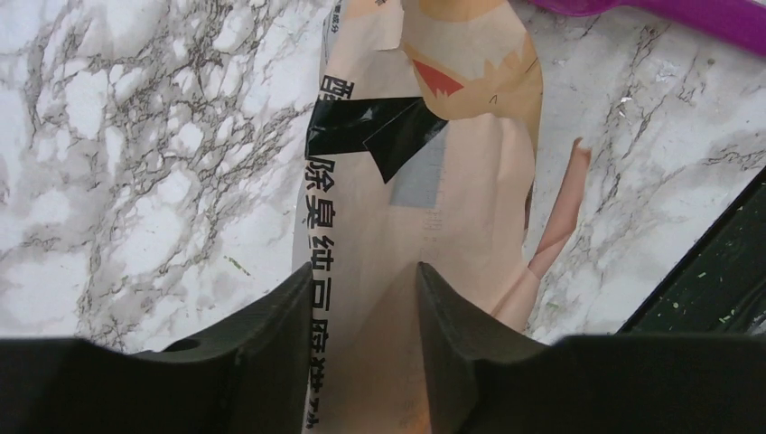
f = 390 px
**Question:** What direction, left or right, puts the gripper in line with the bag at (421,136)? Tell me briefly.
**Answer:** Right for the bag at (421,136).

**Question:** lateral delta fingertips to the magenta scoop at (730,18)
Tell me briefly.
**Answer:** Just about 20.5 cm right.

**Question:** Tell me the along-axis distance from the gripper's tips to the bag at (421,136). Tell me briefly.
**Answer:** Around 3.1 cm to go.

